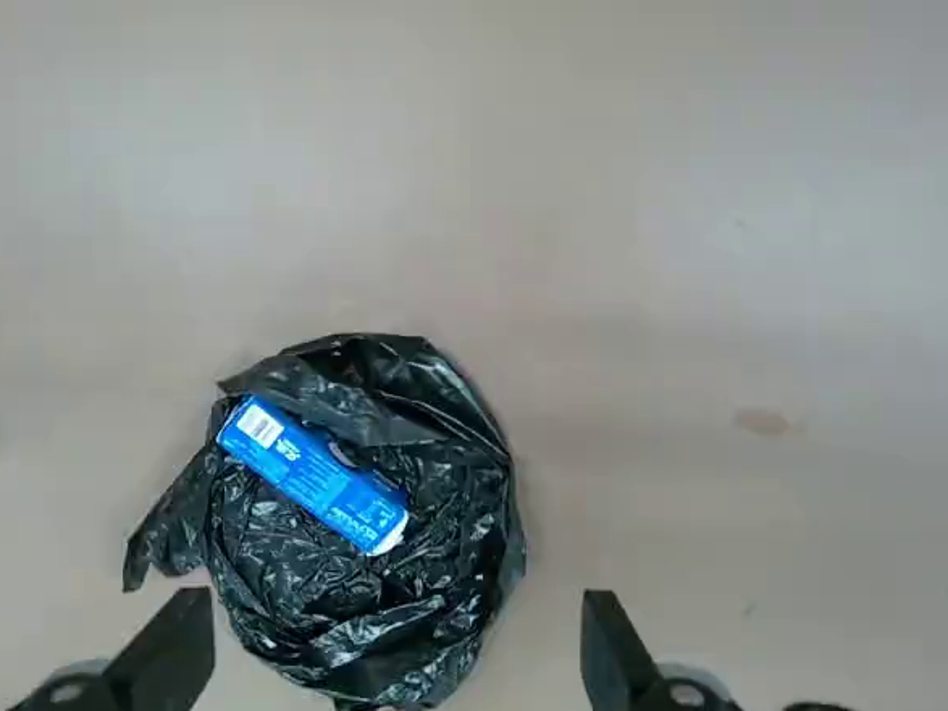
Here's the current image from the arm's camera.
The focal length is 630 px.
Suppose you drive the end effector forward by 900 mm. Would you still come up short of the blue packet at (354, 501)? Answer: No
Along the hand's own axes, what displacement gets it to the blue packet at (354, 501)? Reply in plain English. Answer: The fingertips will meet the blue packet at (354, 501) after a gripper-frame move of 70 mm to the left, 95 mm down and 400 mm forward.
